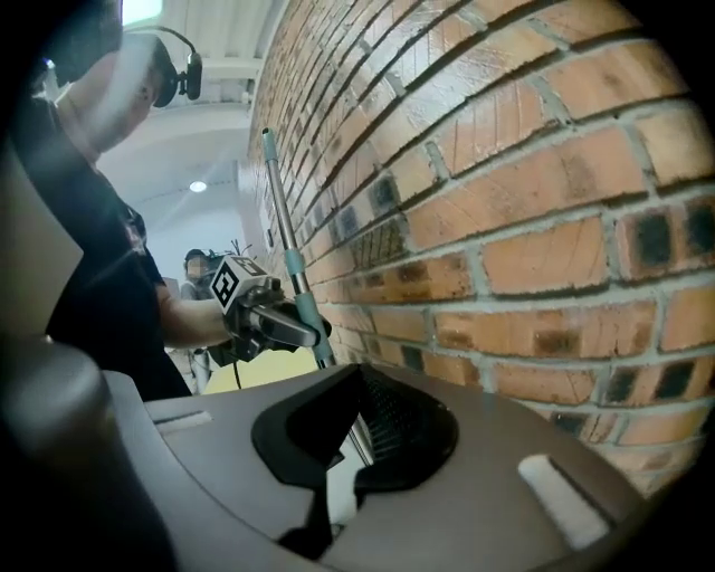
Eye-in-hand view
Input: Point x=250, y=314 from point x=315, y=148, distance in millimetres?
Output: 356
Input: The wall @ x=503, y=223 from point x=266, y=286, distance in millimetres?
Output: 318
Input: Point x=256, y=191 from point x=454, y=234, distance in millimetres?
Output: 1376
Input: Point x=402, y=310 from point x=269, y=346, distance in millimetres?
Output: 227
Input: Given 190mm, is the wall @ x=503, y=223 nearer the camera than that?
Output: Yes.
Input: 300mm: is point x=454, y=234 farther than that from the camera?
Output: No.
Input: Please tell me the depth of point x=402, y=310 as seen from the camera. [millimetres]
Output: 241
Input: Compared with point x=250, y=314, is point x=315, y=148 farther from the camera?
Output: Yes.
